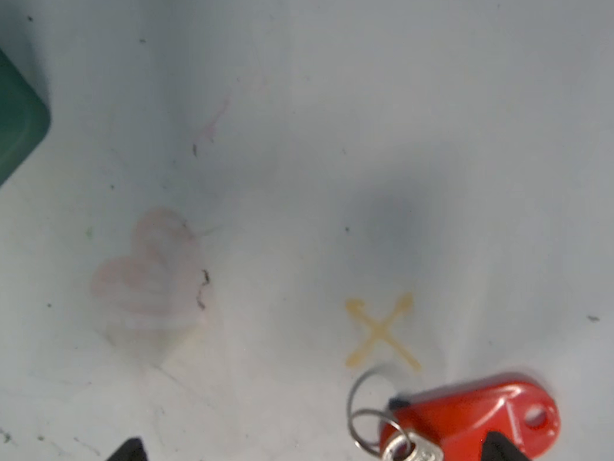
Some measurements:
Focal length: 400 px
Prompt: Find the distance between point 567,279 and the camera. Answer in cm. Roughly is fine. Don't use digits.
Response: Ten centimetres.

Prompt: what depth is point 259,401 at
Answer in cm. Roughly is fine. Don't use digits.
Response: Twelve centimetres.

Prompt: Work out how far point 567,279 is from point 259,401. Answer in cm. Roughly is fine. Don't use digits.
Response: Nine centimetres.

Prompt: Length of the straight line joining point 373,174 and point 161,436? Answer in cm. Roughly is fine. Don't use digits.
Response: Ten centimetres.

Prompt: Estimate depth: point 161,436. Answer in cm. Roughly is fine. Don't use digits.
Response: Twelve centimetres.

Prompt: How far is point 405,188 away from point 583,352? Answer in cm. Roughly is fine. Don't use digits.
Response: Six centimetres.

